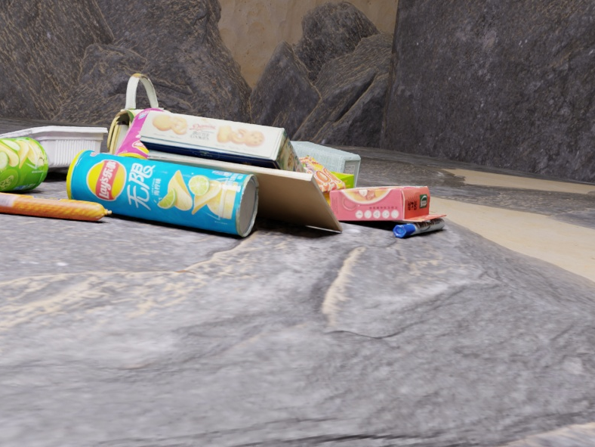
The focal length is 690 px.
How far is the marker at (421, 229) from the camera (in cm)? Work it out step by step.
Opposite edges: (393, 232), (444, 224)
Actual span across the line of sight ≈ 6.9 cm
Span in the image = √((444 − 393)² + (232 − 224)²) = 52 px
Depth = focal length × actual span ÷ span in the image = 690 × 6.9 ÷ 52 = 91.6 cm
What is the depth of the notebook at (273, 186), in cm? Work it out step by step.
Opposite edges: (148, 157), (323, 194)
Actual span across the line of sight ≈ 21.7 cm
Span in the image = √((323 − 148)² + (194 − 157)²) = 179 px
Depth = focal length × actual span ÷ span in the image = 690 × 21.7 ÷ 179 = 83.6 cm
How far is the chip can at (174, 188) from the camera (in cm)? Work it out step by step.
Opposite edges: (66, 177), (258, 206)
Actual span across the line of sight ≈ 22.1 cm
Span in the image = √((258 − 66)² + (206 − 177)²) = 194 px
Depth = focal length × actual span ÷ span in the image = 690 × 22.1 ÷ 194 = 78.6 cm
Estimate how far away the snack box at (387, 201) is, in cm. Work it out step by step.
Opposite edges: (334, 214), (445, 214)
Actual span across the line of sight ≈ 15.3 cm
Span in the image = 445 − 334 = 111 px
Depth = focal length × actual span ÷ span in the image = 690 × 15.3 ÷ 111 = 95.1 cm
